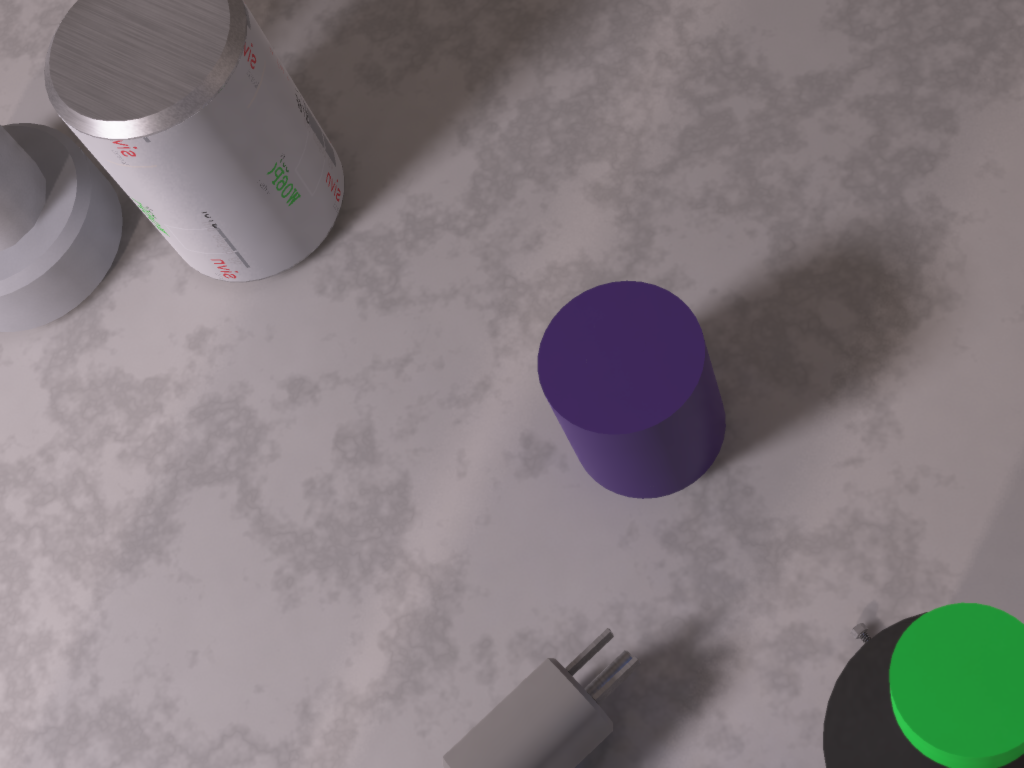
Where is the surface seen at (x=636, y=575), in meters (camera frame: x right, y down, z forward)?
(0.042, 0.064, 0.531)

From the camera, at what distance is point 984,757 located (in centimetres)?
29.6

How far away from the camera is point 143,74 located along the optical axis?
52.7 centimetres

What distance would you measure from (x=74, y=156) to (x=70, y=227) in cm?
3.2

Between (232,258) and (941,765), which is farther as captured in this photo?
(232,258)

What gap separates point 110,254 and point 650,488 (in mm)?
244

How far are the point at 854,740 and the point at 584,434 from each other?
0.174 metres

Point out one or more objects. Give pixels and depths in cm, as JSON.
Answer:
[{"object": "cylinder", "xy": [633, 388], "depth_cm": 49.6}]

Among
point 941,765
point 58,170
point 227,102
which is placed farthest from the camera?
point 58,170

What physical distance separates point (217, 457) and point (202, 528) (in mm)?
28

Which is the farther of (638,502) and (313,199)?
(313,199)

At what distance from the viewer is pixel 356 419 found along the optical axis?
1.905 ft

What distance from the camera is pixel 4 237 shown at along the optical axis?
1.973 ft

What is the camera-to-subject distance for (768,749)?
497mm

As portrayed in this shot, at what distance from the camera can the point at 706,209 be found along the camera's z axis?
583 millimetres

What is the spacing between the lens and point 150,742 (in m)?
0.547

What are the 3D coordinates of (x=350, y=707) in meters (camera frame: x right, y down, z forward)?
(-0.055, 0.110, 0.535)

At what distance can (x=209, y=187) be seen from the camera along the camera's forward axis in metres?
0.553
